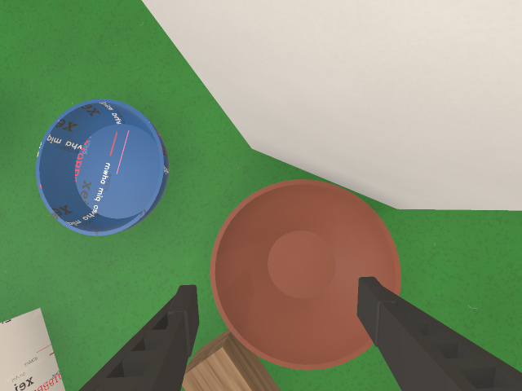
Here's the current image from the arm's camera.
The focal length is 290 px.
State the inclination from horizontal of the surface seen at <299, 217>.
38°

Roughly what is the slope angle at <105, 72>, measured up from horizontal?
0°

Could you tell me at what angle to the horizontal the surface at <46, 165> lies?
82°

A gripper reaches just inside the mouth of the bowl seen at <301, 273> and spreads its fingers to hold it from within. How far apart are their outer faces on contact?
11 centimeters

